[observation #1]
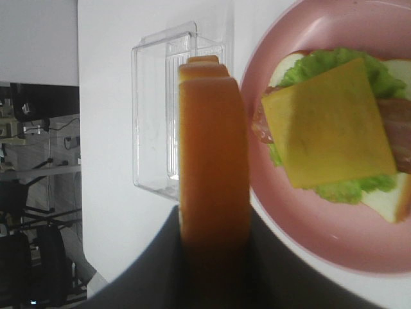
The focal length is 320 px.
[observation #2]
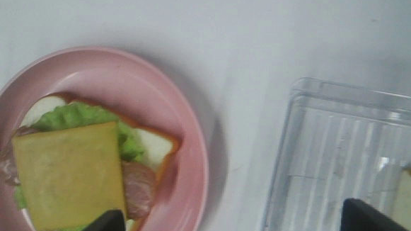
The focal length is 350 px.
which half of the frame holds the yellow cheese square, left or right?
left
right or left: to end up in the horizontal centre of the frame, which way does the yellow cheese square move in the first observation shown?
left
